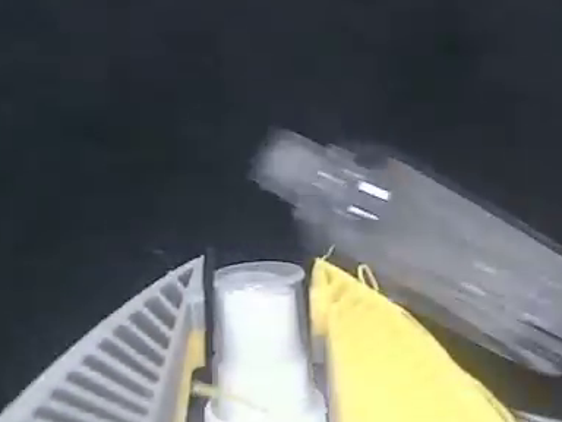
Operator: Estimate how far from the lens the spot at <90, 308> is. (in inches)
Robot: Roughly 7.6 in from the viewpoint.
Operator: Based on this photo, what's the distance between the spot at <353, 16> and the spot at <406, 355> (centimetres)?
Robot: roughly 15.3 cm
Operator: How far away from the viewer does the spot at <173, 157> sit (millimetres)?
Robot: It's about 203 mm away.
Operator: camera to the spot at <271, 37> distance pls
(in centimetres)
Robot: Roughly 21.6 cm from the viewpoint.
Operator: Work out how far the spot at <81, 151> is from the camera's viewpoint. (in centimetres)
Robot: Maybe 19.3 cm.
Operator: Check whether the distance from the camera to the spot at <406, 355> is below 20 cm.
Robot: yes
